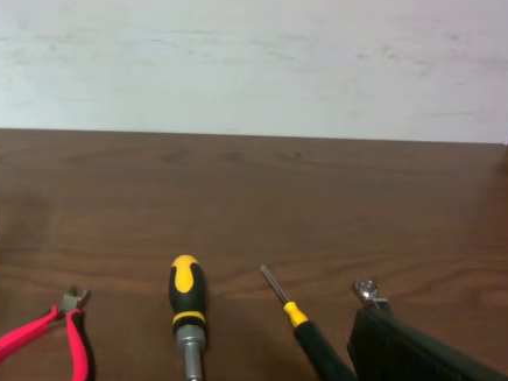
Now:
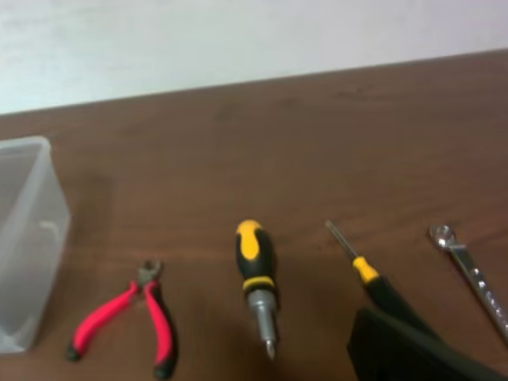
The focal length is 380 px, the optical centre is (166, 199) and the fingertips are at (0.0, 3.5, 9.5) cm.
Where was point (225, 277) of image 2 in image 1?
[154, 311]
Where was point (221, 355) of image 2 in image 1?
out of view
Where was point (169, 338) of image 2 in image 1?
[85, 370]
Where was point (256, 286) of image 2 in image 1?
[187, 320]
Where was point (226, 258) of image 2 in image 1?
[157, 292]
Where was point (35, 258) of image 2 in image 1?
out of view
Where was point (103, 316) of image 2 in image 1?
[15, 340]
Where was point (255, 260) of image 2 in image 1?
[189, 294]
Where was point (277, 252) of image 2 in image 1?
[210, 289]
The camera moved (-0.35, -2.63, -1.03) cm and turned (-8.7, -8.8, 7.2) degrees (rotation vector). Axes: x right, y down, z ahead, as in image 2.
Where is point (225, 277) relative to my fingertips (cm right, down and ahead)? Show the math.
Match in image 1: (154, 311)
Lens distortion: small
Corrected for the turn = (154, 311) rotated by (8.7, 8.8, -7.2) degrees = (222, 248)
Disparity in y = 248 − 277 = -29 px
Pixels from centre = 248 − 199 = 49 px
Depth = (focal length × move down − pixels from centre × move ahead) / disparity = (380 × (-2.63) − 49 × (-1.03)) / (-29) = (-999.4 − (-50.47)) / (-29) = -948.93 / (-29) = 32.7 cm
Right of the camera = (x − centre x) × depth / focal length = (225 − 166) × 32.7 / 380 = 5.1 cm
Down from the camera = (y − centre y) × depth / focal length = (277 − 199) × 32.7 / 380 = 6.7 cm
From the fingertips = (right, down, depth) − fingertips = (5.1, 6.7, 32.7) − (0.0, 3.5, 9.5) = (5.1, 3.2, 23.2) cm
Between the fingers? no
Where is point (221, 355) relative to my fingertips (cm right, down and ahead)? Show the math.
Match in image 1: out of view, so can't triangulate
Depth ≈ 28.0 cm
Right of the camera = (x − centre x) × depth / focal length = (221 − 166) × 28.0 / 380 = 4.1 cm
Down from the camera = (y − centre y) × depth / focal length = (355 − 199) × 28.0 / 380 = 11.5 cm
From the fingertips = (right, down, depth) − fingertips = (4.1, 11.5, 28.0) − (0.0, 3.5, 9.5) = (4.1, 8.0, 18.5) cm
Between the fingers? no
